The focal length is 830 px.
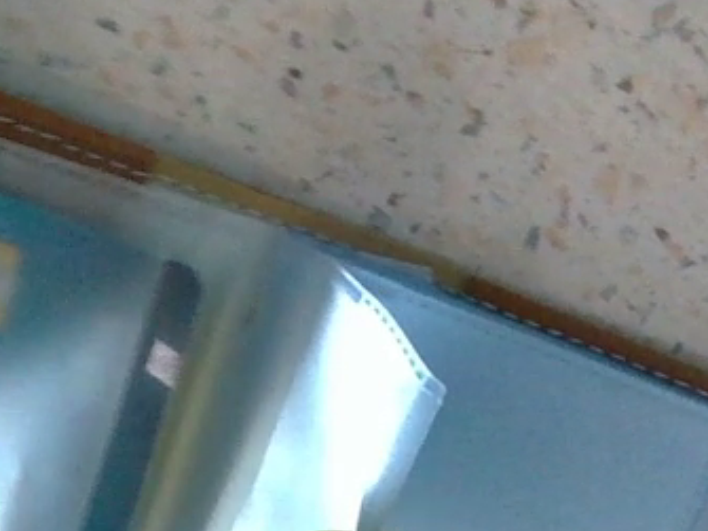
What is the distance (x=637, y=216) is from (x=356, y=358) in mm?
43

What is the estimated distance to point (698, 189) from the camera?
11.0 cm

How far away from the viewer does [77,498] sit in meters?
0.11

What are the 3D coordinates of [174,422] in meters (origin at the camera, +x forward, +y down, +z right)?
(0.111, 0.021, -0.024)

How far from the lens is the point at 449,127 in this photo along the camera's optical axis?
0.11 meters

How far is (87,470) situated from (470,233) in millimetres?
60

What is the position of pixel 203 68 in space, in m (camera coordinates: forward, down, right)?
(0.107, -0.025, -0.019)

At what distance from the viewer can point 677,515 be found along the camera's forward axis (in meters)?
0.12

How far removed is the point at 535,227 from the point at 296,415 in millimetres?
40

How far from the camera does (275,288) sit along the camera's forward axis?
4.29 inches

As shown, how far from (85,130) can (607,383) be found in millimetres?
78

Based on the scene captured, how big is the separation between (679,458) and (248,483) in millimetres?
60

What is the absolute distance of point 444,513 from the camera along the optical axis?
0.12 meters

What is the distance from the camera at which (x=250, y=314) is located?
110 millimetres

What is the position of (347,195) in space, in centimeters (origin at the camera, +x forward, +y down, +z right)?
(11.0, -0.9, -0.1)

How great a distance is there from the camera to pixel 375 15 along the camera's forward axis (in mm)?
106

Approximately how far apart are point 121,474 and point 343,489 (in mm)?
33

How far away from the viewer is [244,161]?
10.9 centimetres
